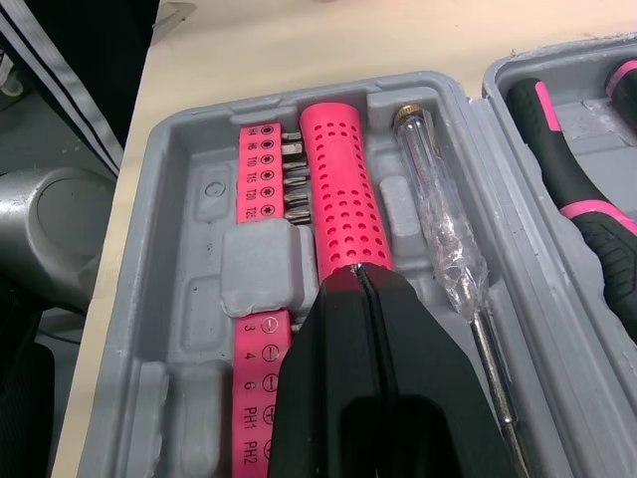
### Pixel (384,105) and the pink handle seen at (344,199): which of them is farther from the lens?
Pixel (384,105)

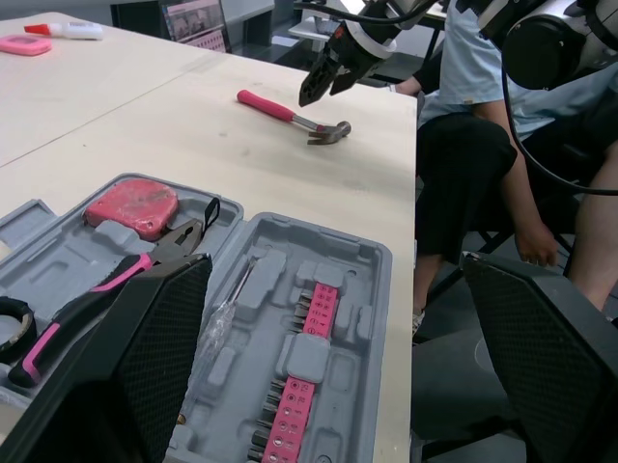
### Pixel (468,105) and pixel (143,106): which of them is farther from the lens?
Pixel (468,105)

